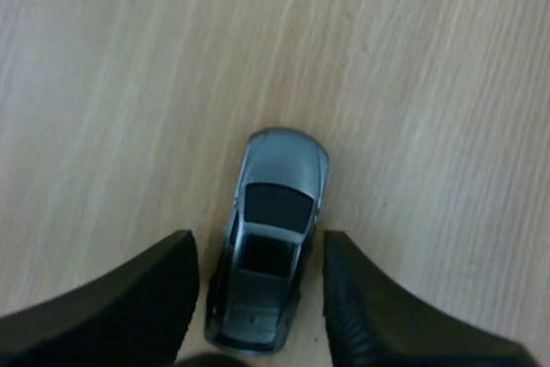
Operator: How wide does the hand have to open to take the small grey toy car, in centimeters?
Robot: I'd estimate 2.4 centimeters.
Operator: How long is the small grey toy car at its longest point, in centimeters?
Robot: About 6.4 centimeters.
